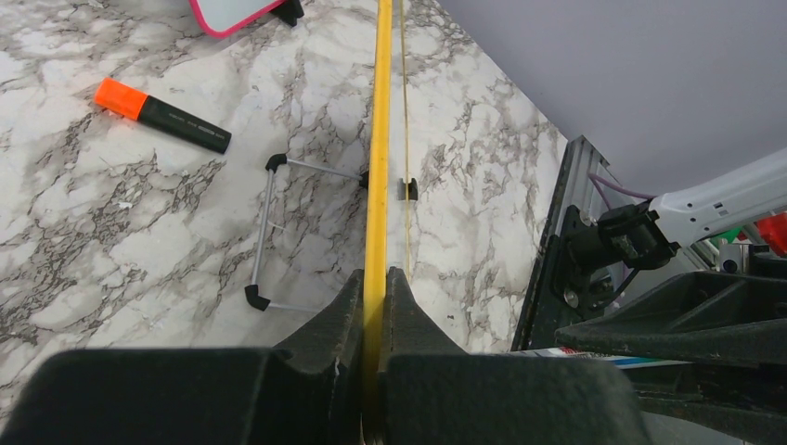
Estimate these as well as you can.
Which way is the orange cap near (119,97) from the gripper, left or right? left
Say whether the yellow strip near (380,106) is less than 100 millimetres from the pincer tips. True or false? true
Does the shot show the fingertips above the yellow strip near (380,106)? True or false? false
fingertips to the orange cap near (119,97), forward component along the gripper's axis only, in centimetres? 21.2
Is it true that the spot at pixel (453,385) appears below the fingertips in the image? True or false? true
